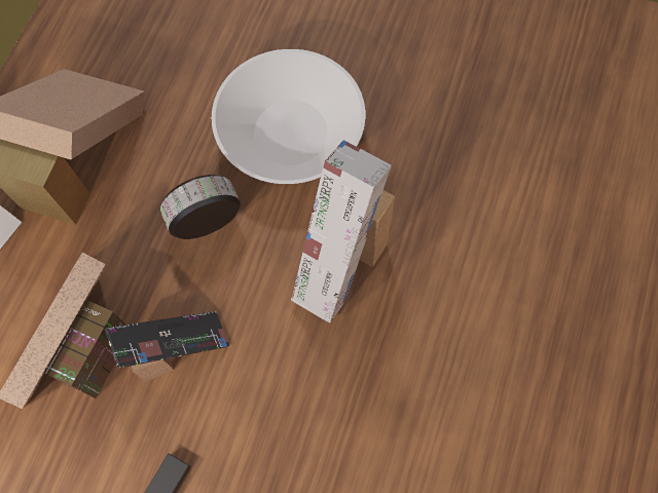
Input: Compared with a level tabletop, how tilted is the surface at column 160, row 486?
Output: ~0 deg
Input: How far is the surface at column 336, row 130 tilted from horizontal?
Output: ~46 deg
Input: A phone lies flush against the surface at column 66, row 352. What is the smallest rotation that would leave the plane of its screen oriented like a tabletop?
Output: ~0 deg
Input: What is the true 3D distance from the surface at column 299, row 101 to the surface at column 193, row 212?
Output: ~21.9cm
